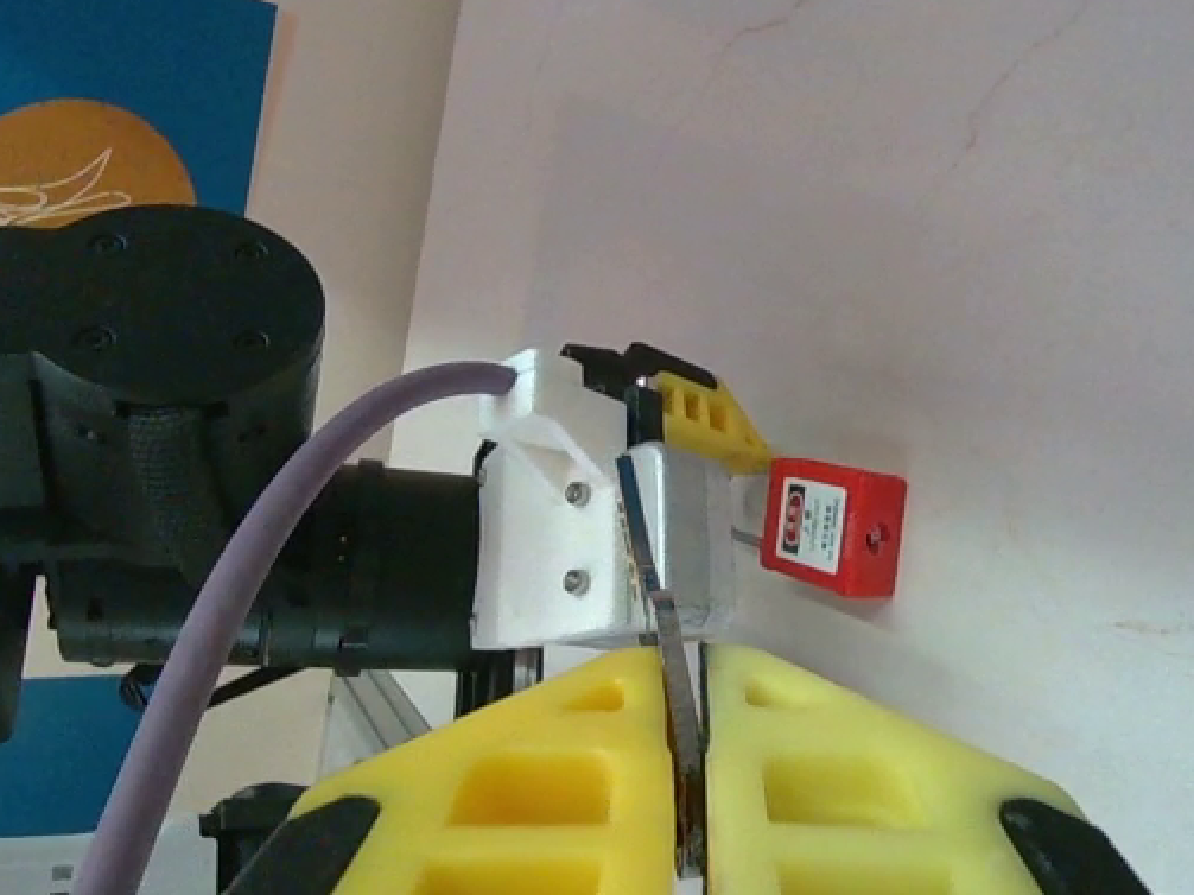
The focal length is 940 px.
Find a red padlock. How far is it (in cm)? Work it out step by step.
Location: (832, 516)
Opposite edges: (766, 521), (900, 537)
Span in the image = sqrt((900 - 766)^2 + (537 - 521)^2) = 135 px
Actual span ≈ 4.6 cm
Depth = focal length * actual span / span in the image = 940 * 4.6 / 135 = 32.0 cm
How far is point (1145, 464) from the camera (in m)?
0.23
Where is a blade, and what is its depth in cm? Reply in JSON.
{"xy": [689, 744], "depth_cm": 7.7}
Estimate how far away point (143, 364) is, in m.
0.17
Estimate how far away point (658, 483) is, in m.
0.20
